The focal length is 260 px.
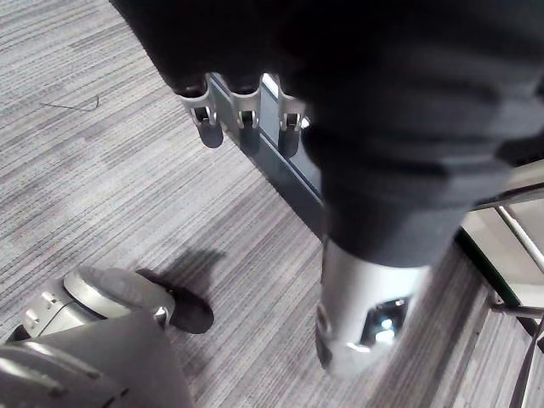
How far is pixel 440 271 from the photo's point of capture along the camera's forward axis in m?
0.779

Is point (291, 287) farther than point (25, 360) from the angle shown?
Yes

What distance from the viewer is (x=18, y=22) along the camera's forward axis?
1.762 ft

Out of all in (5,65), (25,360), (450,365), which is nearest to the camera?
(25,360)

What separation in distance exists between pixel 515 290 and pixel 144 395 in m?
1.053

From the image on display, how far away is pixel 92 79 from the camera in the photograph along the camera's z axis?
1.851 ft

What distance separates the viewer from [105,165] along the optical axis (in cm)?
53.9

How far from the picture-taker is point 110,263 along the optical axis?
1.657ft

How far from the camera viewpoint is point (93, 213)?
514 mm

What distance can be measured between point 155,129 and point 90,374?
55.9cm

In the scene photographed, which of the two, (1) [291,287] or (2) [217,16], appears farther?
(1) [291,287]

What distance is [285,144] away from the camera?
0.169 m

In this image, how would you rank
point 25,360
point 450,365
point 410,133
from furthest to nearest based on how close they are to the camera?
point 450,365
point 25,360
point 410,133

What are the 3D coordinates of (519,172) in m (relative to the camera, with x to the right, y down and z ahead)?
(0.521, -0.084, 0.566)

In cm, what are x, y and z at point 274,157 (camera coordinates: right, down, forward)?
(-1.3, -11.3, 55.0)

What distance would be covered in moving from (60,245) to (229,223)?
1.043ft

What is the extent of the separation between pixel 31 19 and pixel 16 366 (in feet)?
2.554

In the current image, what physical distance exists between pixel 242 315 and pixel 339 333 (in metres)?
0.507

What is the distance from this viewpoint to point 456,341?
74.5cm

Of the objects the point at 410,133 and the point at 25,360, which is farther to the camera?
the point at 25,360

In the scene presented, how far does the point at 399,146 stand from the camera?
0.061 meters

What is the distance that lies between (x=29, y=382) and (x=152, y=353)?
104 mm

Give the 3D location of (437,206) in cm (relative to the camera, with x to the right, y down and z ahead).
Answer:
(4.1, -0.1, 6.8)
